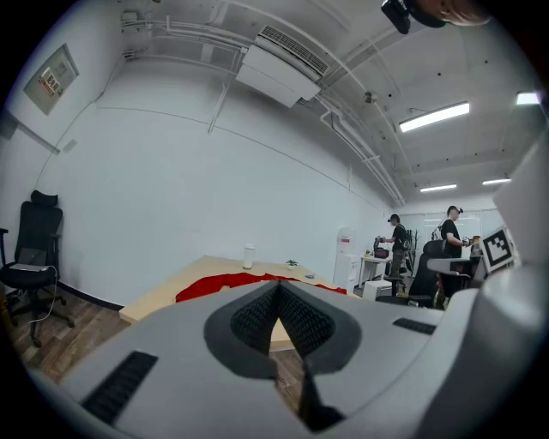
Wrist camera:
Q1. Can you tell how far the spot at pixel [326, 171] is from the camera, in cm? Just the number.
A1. 210.0

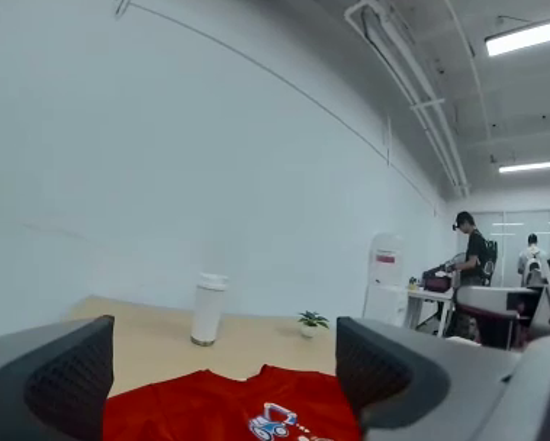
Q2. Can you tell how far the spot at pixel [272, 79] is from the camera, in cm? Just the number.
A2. 124.3

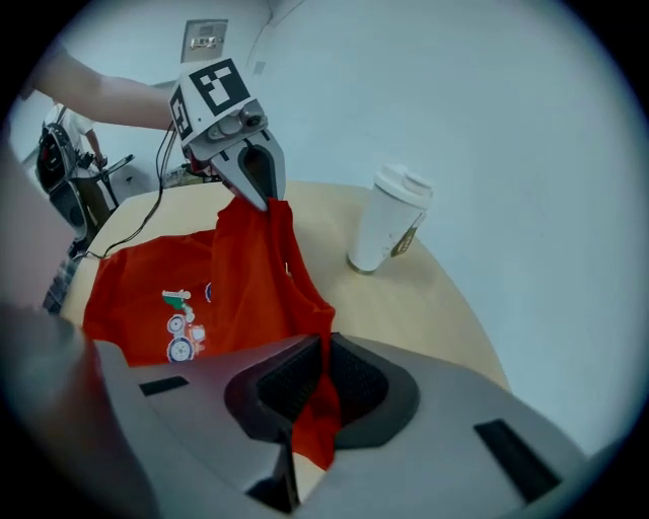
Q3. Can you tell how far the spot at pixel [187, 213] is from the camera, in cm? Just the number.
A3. 31.3

